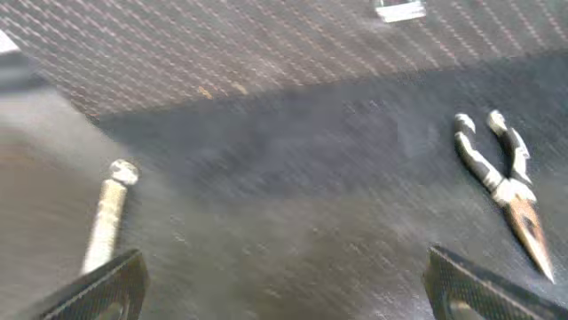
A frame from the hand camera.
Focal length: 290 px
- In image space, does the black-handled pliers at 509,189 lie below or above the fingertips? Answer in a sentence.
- In the image, the black-handled pliers at 509,189 is above the fingertips.
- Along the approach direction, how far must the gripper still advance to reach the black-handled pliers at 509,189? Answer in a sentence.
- The along-axis distance from the fingertips to the black-handled pliers at 509,189 works out to 167 millimetres.
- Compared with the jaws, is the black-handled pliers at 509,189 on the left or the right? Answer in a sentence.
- Relative to my fingers, the black-handled pliers at 509,189 is on my right.
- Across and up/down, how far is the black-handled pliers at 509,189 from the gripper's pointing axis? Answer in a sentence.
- In the gripper frame, pointing the fingers straight at the black-handled pliers at 509,189 calls for a shift of 204 millimetres to the right and 67 millimetres down.
